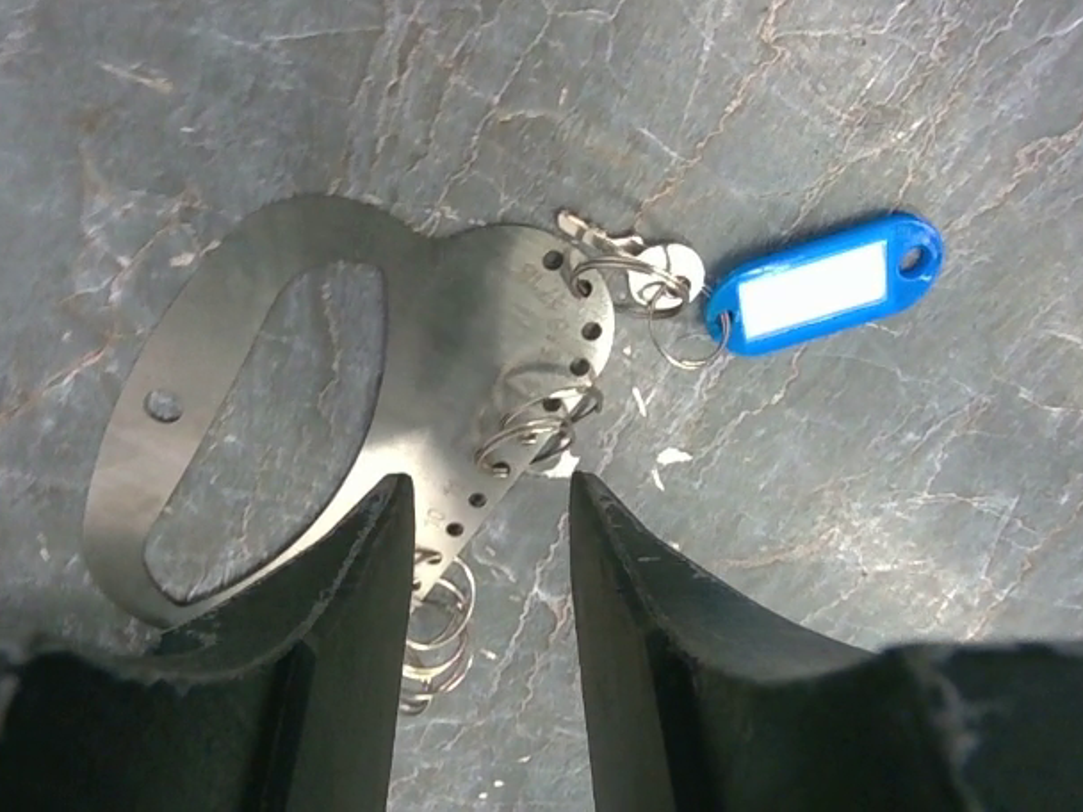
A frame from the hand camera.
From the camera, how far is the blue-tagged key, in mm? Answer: 154 millimeters
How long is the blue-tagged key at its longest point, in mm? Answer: 48 millimeters
